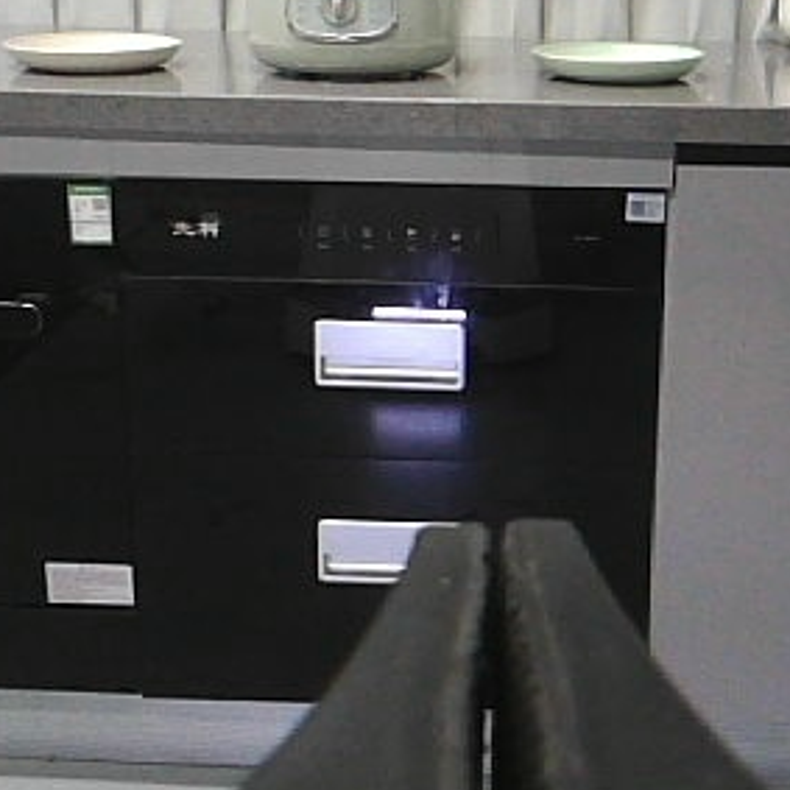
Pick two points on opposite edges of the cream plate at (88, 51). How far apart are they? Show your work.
Actual span ≈ 18.1 cm
Endpoints: (9, 51), (177, 51)
Apparent span = 177 − 9 = 168 px
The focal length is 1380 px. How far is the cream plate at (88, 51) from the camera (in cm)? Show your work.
Depth = focal length × actual span ÷ apparent span = 1380 × 18.1 ÷ 168 = 148.7 cm
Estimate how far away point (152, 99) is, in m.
1.430
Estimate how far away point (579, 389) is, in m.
1.506
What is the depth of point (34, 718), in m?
1.657
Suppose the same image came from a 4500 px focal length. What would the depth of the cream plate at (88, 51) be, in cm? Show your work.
Depth = focal length × actual span ÷ apparent span = 4500 × 18.1 ÷ 168 = 484.8 cm
